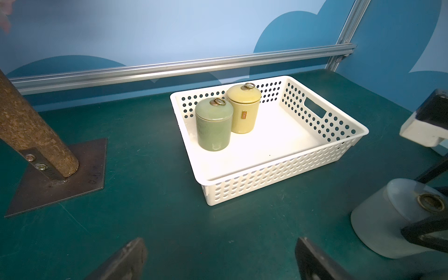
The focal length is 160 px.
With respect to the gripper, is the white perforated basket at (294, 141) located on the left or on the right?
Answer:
right
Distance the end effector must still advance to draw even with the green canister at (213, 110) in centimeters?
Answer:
around 24.5 cm
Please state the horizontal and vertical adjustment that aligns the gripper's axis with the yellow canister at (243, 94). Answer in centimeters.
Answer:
4.9 cm to the right / 3.7 cm up
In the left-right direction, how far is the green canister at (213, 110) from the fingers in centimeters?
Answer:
1.4 cm to the left
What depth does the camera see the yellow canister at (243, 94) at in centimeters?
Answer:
around 34.4 cm
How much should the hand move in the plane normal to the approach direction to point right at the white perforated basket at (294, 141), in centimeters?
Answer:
17.8 cm to the right / 6.2 cm down
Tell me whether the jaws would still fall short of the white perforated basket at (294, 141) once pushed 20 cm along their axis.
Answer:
yes
